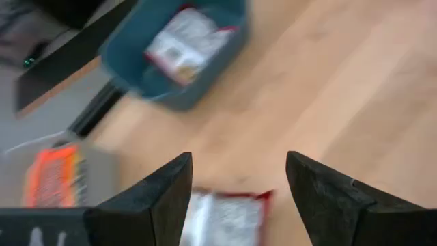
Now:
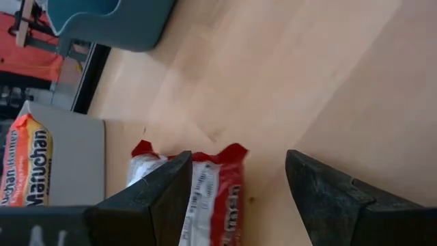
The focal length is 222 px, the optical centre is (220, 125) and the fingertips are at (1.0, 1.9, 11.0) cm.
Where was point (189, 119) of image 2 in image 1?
[222, 167]
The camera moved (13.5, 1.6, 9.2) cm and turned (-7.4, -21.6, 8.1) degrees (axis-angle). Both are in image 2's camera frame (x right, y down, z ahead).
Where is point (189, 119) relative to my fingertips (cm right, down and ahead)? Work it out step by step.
Match in image 1: (222, 167)
Lens distortion: small
Without the rotation = (222, 167) rotated by (7.4, 21.6, -8.1) degrees = (314, 133)
Disparity in x = 314 - 189 = 125 px
Pixels from centre = 314 - 220 = 94 px
Depth = (focal length * move right - pixels from centre * move ahead) / disparity = (222 * 13.5 - 94 * 9.2) / 125 = (2997 - 864.8) / 125 = 2132.2 / 125 = 17.1 cm
Right of the camera = (x - centre x) * depth / focal length = (189 - 220) * 17.1 / 222 = -2.4 cm
Down from the camera = (y - centre y) * depth / focal length = (119 - 125) * 17.1 / 222 = -0.5 cm
From the fingertips = (right, down, depth) - fingertips = (-2.4, -0.5, 17.1) - (1.0, 1.9, 11.0) = (-3.4, -2.4, 6.1) cm
Between the fingers? no
